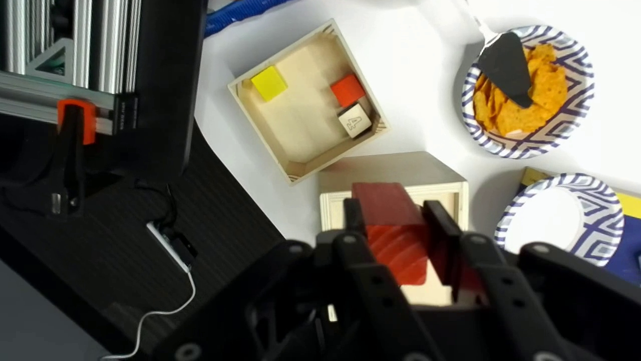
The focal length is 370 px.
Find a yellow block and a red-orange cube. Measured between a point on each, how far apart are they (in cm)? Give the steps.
Yellow block: at (268, 81), depth: about 42.1 cm
Red-orange cube: at (348, 91), depth: about 42.1 cm
Gap in the image plane: about 9.2 cm
Depth gap = 42.1 - 42.1 = 0.0 cm
Distance = sqrt(gap in the image plane^2 + depth gap^2) = sqrt(9.2^2 + 0.0^2) = 9.2 cm
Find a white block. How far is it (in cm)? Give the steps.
Location: (354, 119)
Edge pixels: (347, 109), (362, 131)
Apparent size = sqrt((362 - 347)^2 + (131 - 109)^2) = 27 px
Physical size: about 3.2 cm
Depth = focal length * physical size / apparent size = 370 * 3.2 / 27 = 43.9 cm
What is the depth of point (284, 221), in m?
0.498
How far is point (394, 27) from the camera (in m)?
0.432
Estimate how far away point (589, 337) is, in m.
0.103
